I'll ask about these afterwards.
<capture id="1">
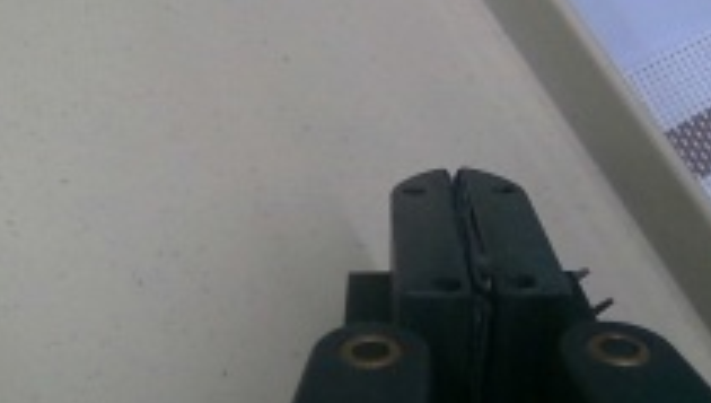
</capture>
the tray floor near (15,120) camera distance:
13.4 cm
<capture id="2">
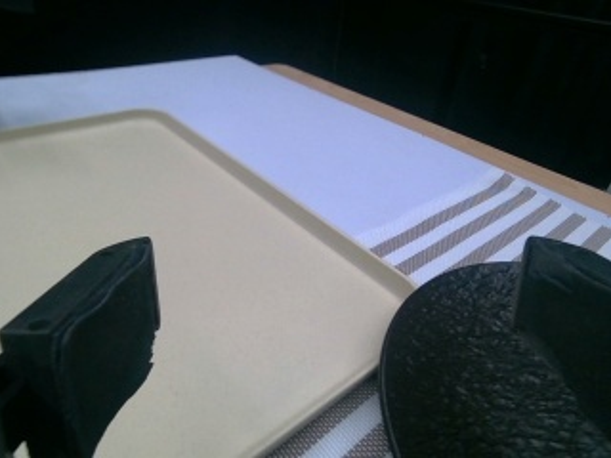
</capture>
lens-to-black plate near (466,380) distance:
19.5 cm
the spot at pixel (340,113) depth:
52.3 cm
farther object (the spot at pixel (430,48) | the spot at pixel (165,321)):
the spot at pixel (430,48)
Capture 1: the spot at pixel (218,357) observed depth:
12.3 cm
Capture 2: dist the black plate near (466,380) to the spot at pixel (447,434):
3.3 cm
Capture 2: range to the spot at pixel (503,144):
177.0 cm
